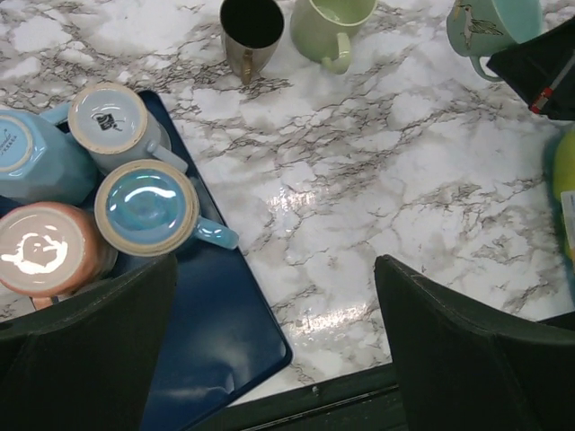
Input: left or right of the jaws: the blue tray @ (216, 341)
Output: Left
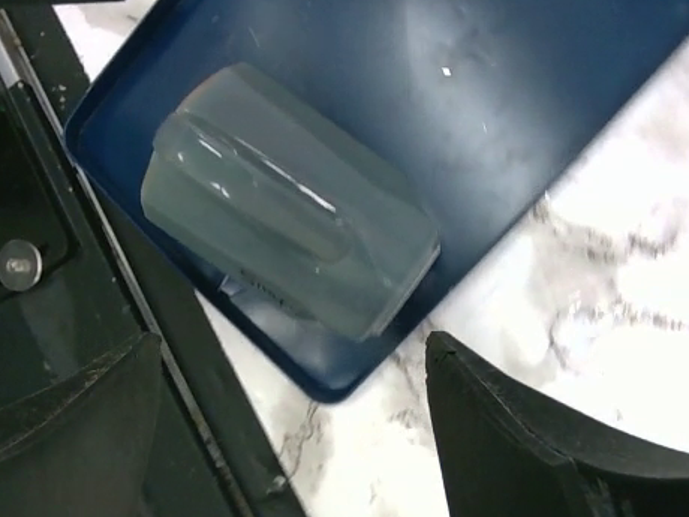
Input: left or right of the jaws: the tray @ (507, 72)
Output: Right
